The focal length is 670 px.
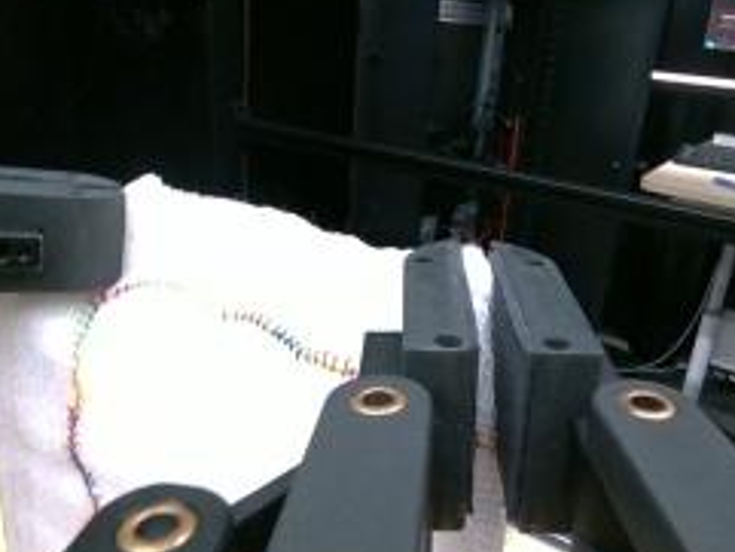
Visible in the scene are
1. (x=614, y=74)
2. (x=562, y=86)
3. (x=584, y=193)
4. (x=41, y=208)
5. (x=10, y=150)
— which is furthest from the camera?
(x=562, y=86)

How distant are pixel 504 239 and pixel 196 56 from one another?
113.3cm

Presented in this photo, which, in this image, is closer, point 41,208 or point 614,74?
point 41,208

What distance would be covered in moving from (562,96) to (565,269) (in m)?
0.49

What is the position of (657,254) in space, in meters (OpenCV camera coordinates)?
(0.860, -0.064, 1.899)

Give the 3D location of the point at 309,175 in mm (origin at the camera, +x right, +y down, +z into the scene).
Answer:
(-137, -246, 1635)

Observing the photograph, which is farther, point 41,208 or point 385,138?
point 385,138

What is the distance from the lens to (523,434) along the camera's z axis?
81 mm

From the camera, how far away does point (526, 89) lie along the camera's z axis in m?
1.96

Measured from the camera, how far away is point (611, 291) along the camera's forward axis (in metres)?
2.02

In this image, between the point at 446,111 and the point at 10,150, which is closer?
the point at 10,150

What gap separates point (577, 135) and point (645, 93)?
0.33 metres

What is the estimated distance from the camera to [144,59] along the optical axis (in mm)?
1374

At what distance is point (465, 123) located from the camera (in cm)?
201.0

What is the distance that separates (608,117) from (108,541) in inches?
63.14

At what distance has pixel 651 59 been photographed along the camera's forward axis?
1.32 meters

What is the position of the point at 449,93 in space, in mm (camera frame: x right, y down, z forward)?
(243, -532, 1913)

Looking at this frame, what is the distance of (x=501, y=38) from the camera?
1966mm

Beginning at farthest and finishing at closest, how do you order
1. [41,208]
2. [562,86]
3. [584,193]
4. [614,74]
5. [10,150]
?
1. [562,86]
2. [614,74]
3. [10,150]
4. [584,193]
5. [41,208]

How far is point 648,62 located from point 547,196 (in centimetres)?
49.8

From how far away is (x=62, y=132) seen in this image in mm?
1287

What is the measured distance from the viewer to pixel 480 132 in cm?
203.8

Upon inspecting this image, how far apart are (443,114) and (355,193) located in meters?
0.52
